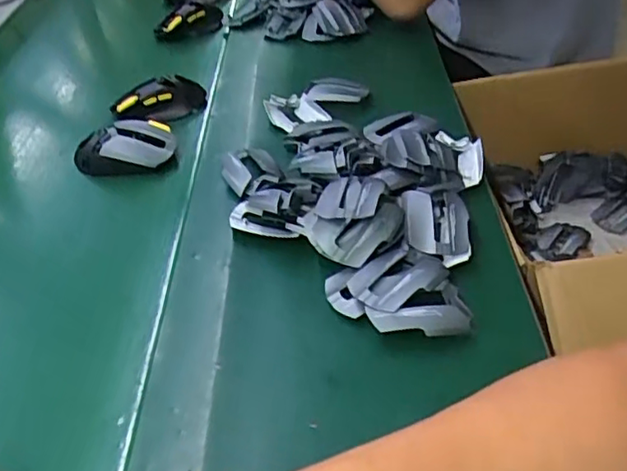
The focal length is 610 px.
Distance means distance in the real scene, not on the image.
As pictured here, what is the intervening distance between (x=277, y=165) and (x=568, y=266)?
29.7 centimetres

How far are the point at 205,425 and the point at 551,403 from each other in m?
0.228

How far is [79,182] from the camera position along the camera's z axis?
2.213ft

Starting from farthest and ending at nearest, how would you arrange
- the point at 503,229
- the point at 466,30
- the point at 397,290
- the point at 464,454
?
1. the point at 466,30
2. the point at 503,229
3. the point at 397,290
4. the point at 464,454

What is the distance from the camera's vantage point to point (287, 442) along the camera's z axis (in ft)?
1.371

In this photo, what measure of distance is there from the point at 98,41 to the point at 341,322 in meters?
1.177

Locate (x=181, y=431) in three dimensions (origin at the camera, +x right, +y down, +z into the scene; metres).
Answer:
(-0.091, 0.135, 0.423)

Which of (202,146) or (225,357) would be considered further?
(202,146)

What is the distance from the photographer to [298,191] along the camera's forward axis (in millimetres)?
547

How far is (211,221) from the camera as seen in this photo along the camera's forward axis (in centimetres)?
58.2

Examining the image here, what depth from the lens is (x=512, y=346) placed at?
1.539 feet

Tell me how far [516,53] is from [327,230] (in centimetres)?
63.9

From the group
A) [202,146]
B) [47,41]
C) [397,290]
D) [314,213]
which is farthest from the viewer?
[47,41]

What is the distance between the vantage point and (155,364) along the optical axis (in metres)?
0.475

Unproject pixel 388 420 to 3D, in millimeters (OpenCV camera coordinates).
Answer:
(52, 127, 422)

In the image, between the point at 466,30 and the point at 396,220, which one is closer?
the point at 396,220

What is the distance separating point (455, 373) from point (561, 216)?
527 mm

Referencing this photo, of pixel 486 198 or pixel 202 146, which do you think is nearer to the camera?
pixel 486 198

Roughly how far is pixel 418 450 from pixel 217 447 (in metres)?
0.151

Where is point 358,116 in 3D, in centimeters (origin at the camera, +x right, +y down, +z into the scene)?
(5.1, -13.6, 70.1)

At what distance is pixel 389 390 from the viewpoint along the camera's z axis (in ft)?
1.430

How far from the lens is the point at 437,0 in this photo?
94.0cm

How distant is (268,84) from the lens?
75.4cm
